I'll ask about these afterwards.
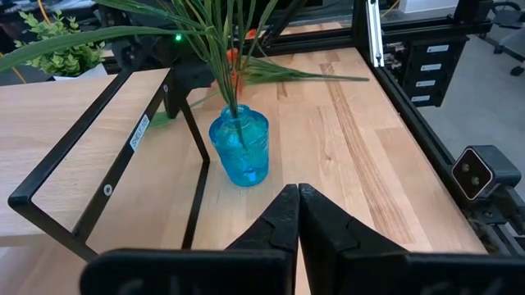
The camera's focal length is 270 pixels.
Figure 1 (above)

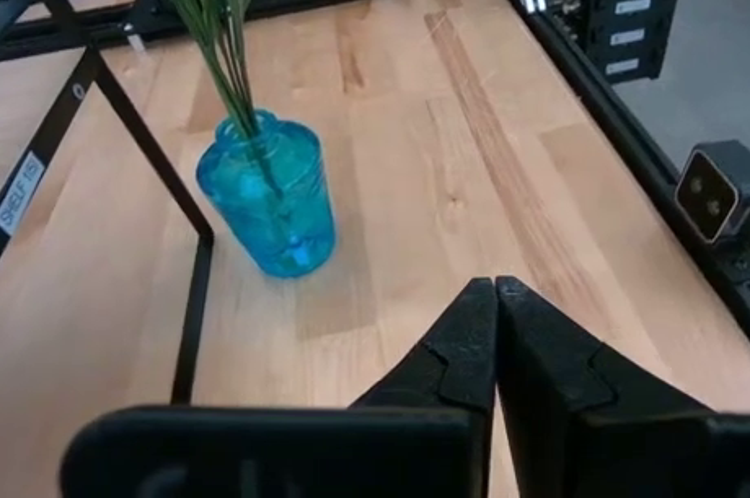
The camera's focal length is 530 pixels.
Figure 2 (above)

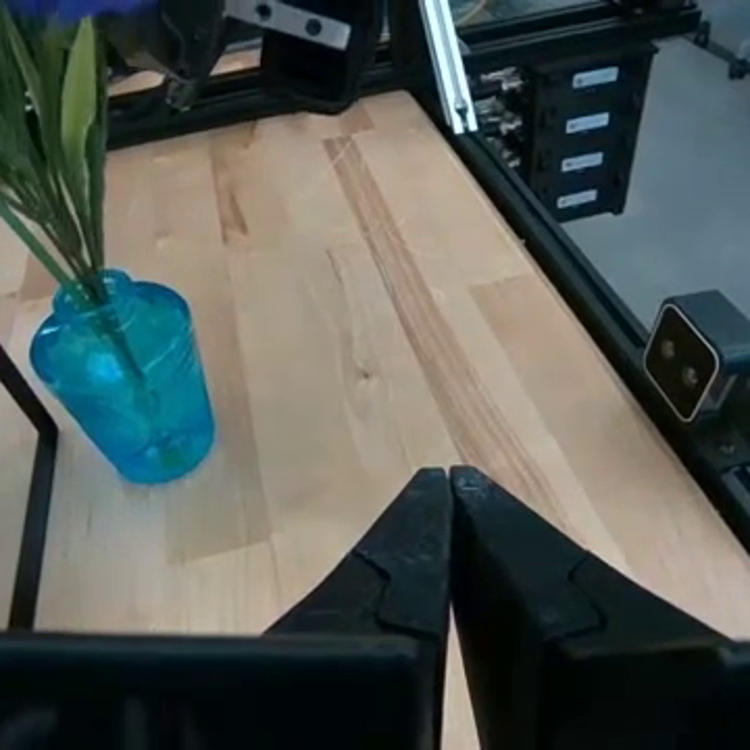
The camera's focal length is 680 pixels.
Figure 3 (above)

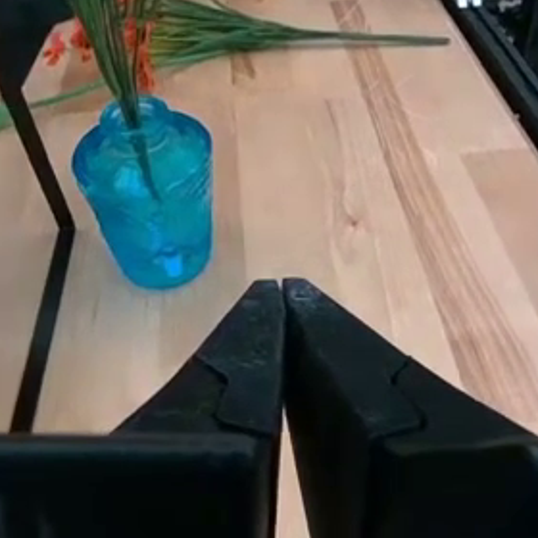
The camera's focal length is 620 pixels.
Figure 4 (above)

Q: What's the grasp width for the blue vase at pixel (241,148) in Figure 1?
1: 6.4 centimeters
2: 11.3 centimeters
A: 1
